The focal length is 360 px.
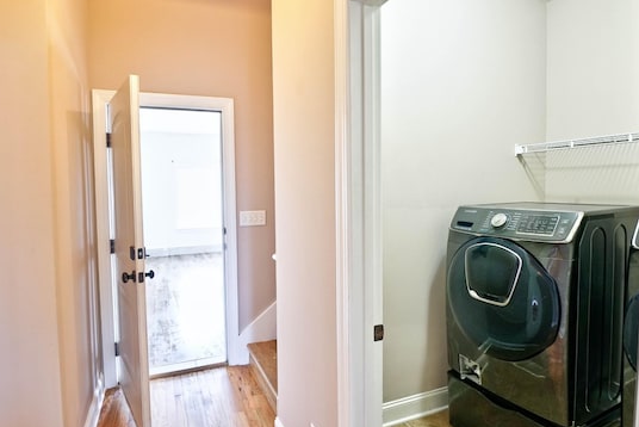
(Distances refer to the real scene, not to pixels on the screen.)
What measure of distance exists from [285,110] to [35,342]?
4.98 feet

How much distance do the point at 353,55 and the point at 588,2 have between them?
189cm

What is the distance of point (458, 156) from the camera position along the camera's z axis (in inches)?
86.8

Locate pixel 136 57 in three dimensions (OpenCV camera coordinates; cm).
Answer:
(-131, -111, 250)

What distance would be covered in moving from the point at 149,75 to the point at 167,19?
44cm

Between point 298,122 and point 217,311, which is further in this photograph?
point 217,311

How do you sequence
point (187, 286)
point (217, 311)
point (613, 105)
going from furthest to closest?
point (187, 286)
point (217, 311)
point (613, 105)

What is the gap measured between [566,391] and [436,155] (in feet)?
4.13

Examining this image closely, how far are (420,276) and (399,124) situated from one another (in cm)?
88

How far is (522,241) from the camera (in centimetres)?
165

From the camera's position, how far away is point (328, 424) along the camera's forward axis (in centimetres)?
145

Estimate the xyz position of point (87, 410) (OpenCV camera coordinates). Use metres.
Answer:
(-1.33, 1.13, 2.08)

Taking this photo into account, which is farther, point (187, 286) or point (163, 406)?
point (187, 286)

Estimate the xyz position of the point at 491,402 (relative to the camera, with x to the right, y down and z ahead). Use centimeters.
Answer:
(85, 93, 188)

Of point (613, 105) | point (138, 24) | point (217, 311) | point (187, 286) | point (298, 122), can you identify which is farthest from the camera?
point (187, 286)

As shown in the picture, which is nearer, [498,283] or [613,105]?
[498,283]

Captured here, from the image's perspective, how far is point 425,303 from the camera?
7.20 feet

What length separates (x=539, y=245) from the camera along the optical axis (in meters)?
1.59

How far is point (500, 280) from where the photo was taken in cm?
174

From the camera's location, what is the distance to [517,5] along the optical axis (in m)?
2.27

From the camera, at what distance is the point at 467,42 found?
2.17 m

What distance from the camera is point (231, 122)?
280 centimetres

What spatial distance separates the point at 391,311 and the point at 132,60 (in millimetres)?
2426
